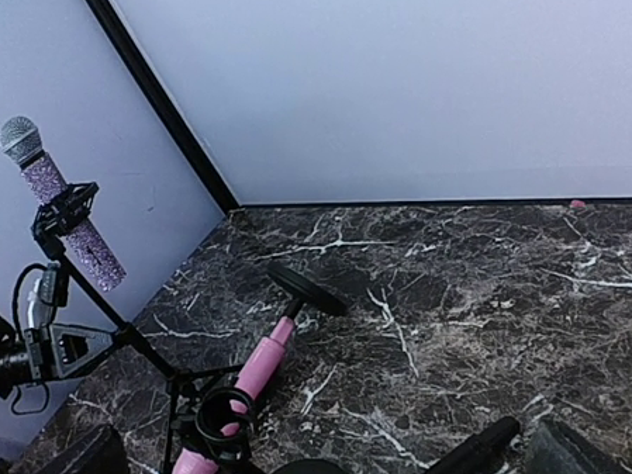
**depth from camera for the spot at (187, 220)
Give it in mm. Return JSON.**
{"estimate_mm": 1013}

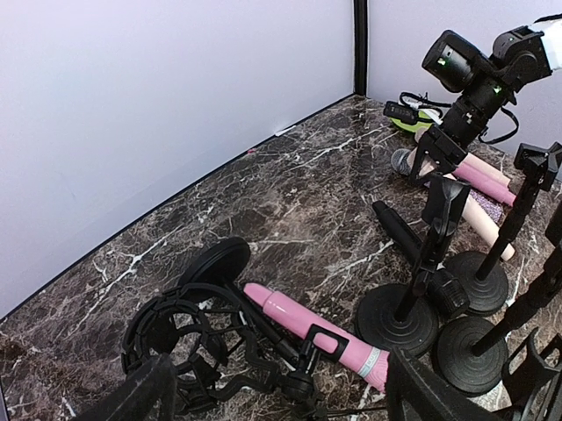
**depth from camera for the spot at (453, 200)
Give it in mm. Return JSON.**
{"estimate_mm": 226}

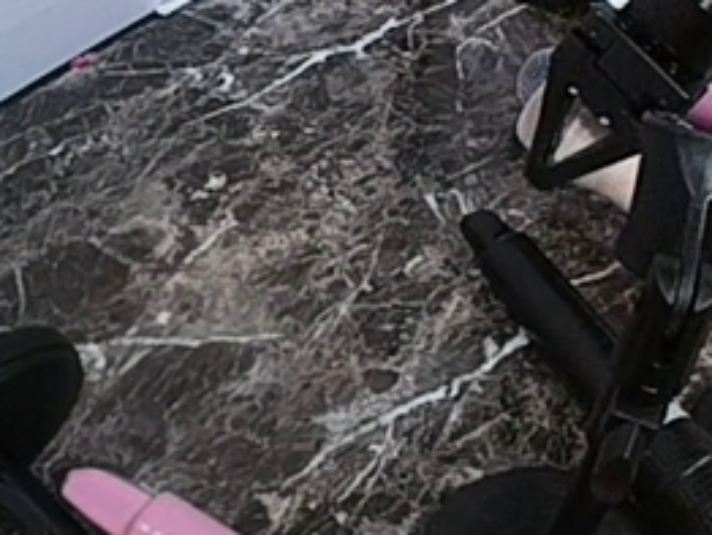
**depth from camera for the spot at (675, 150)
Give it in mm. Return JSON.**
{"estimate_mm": 252}

